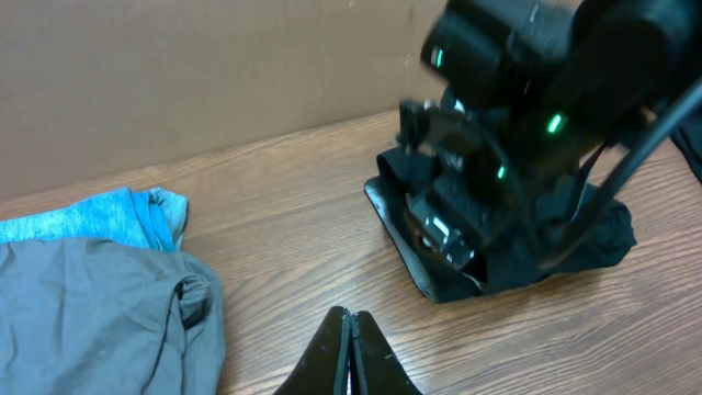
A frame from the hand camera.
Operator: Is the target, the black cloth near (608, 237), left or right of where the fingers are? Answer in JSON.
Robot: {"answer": "right"}
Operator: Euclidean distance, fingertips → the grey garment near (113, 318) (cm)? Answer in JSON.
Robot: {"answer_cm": 28.6}
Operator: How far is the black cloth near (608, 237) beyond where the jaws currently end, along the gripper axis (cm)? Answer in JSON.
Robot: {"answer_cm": 26.7}
